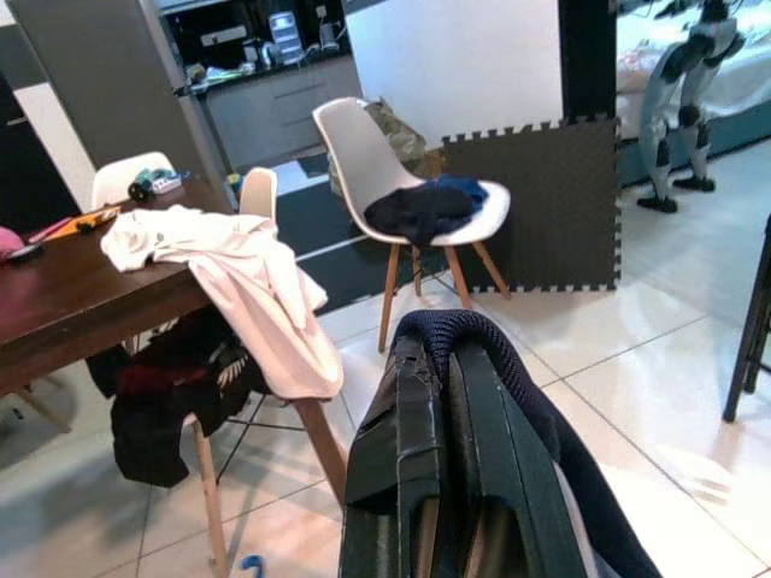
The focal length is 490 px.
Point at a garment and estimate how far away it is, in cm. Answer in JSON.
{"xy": [247, 271], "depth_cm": 74.2}
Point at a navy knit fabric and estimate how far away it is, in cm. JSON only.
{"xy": [442, 330], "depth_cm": 9.5}
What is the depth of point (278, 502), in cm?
111.6
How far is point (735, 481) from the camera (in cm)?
89.4
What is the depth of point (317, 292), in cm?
82.2
